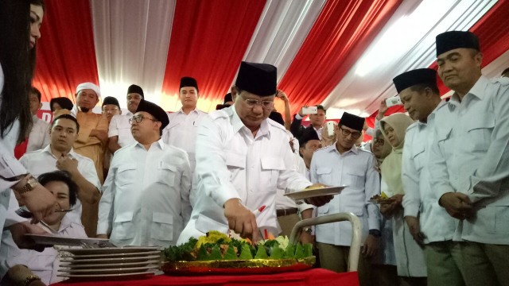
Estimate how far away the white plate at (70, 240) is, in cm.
115.7
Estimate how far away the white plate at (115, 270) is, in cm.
107.0
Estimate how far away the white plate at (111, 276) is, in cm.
106.9
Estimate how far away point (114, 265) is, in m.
1.08
